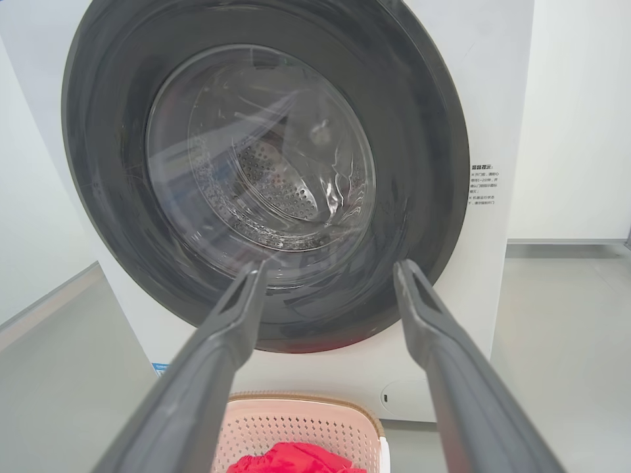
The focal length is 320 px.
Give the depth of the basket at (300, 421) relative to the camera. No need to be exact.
49 cm.
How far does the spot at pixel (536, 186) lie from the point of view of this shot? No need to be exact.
88 cm.
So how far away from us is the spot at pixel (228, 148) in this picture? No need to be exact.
45 cm.
